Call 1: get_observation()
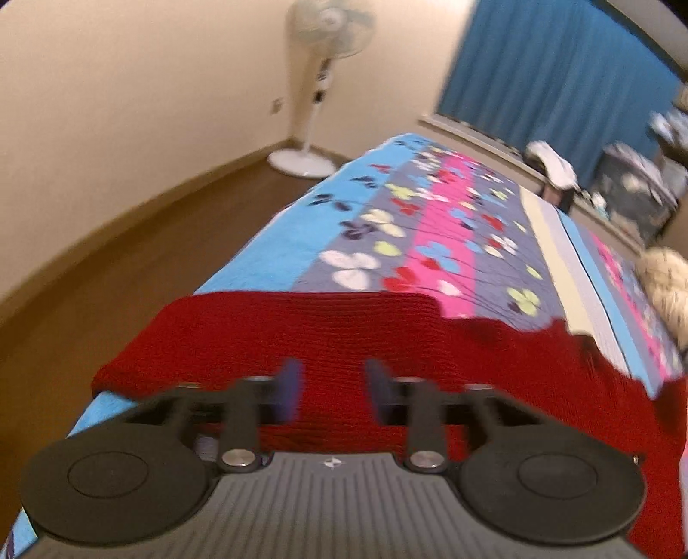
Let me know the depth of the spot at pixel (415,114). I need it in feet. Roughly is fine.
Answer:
5 ft
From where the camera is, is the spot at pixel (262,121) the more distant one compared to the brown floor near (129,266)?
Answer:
yes
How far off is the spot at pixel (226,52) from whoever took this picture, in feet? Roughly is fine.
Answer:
3 ft
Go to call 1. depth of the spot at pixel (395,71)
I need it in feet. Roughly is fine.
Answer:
5 ft
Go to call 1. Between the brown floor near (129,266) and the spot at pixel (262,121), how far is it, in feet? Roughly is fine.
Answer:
4 ft
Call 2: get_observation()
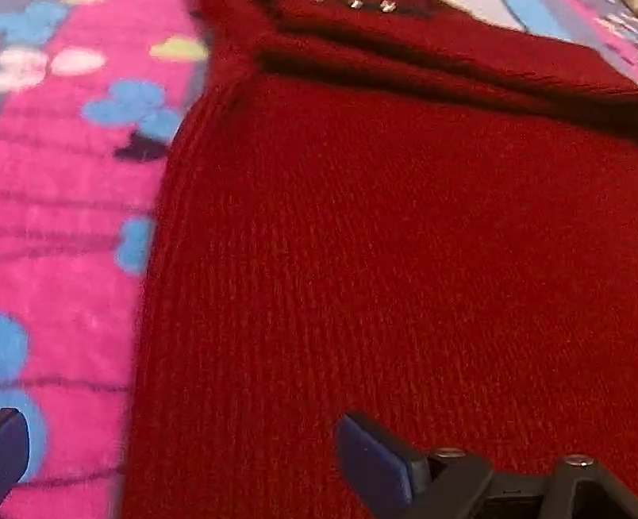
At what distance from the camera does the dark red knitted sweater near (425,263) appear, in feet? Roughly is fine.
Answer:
1 ft
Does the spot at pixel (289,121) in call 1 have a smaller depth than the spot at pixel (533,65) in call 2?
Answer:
no
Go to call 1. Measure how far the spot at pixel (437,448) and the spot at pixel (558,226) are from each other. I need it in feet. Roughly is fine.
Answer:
3 ft
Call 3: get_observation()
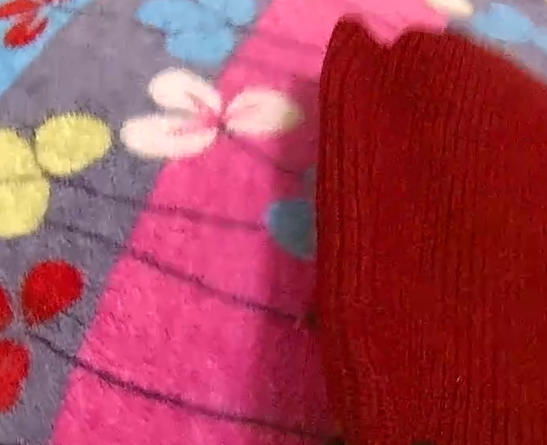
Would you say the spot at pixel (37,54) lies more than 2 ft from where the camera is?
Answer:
no
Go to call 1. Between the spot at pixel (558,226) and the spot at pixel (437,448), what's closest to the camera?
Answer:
the spot at pixel (437,448)
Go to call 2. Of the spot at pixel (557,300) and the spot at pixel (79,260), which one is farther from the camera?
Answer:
the spot at pixel (557,300)
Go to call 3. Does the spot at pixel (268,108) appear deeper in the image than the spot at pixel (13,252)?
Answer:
yes
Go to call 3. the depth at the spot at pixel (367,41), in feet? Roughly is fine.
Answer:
1 ft
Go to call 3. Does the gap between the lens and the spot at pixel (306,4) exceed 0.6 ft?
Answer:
yes
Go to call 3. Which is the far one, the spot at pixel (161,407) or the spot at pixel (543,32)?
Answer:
the spot at pixel (543,32)
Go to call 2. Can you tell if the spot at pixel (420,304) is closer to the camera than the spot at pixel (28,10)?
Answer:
yes
